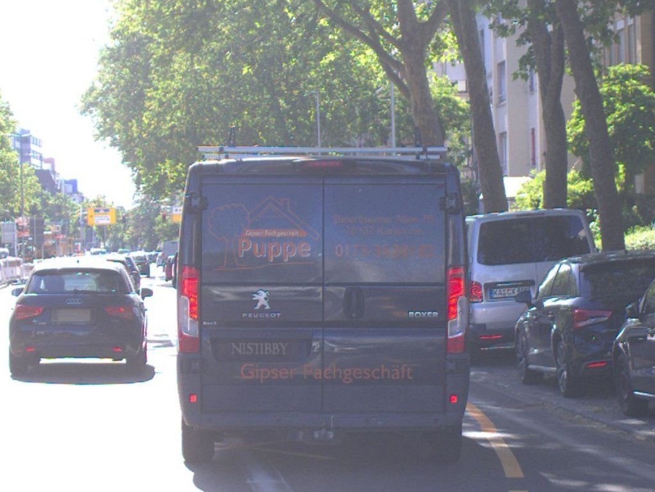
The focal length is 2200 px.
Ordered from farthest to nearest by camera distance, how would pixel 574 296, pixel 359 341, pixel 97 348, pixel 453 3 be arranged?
pixel 453 3 → pixel 97 348 → pixel 574 296 → pixel 359 341

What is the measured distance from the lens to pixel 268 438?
15.2 meters

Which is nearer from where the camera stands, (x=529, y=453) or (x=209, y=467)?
(x=209, y=467)

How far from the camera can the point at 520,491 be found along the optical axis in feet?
46.2

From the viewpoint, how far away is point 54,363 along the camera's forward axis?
29.5 metres

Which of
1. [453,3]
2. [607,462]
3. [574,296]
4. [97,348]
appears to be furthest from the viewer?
[453,3]

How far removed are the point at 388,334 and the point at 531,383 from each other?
34.4 feet

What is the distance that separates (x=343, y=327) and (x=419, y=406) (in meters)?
0.73

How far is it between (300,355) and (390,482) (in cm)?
103

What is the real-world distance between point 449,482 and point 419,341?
0.95m

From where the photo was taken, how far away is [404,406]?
14740 mm

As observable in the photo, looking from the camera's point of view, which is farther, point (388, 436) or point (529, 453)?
point (529, 453)

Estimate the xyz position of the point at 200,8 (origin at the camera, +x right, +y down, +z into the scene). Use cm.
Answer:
(-313, -578, 5409)

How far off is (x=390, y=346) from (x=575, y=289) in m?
8.83

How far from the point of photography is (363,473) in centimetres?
1521

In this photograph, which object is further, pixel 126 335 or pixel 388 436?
pixel 126 335

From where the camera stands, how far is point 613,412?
20.6 meters

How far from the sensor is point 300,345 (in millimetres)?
14701

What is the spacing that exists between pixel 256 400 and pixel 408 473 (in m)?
1.34

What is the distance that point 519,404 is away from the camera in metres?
22.2

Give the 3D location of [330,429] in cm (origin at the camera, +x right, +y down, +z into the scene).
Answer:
(2, 121, 1462)

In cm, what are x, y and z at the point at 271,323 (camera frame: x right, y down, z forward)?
(-37, 51, 1467)

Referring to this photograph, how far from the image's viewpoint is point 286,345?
14686mm
